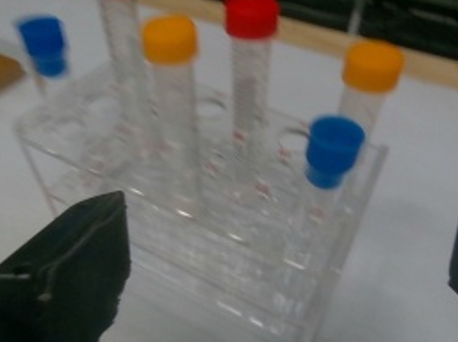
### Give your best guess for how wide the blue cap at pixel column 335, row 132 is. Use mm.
I'd say 14 millimeters.

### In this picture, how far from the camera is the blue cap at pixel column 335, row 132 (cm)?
11.3 centimeters, roughly.

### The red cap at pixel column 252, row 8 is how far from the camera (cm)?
That's 14.3 centimeters.

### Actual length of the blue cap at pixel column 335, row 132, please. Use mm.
Around 21 millimeters long.

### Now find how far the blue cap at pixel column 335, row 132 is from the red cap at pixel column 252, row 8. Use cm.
I get 6.4 centimeters.

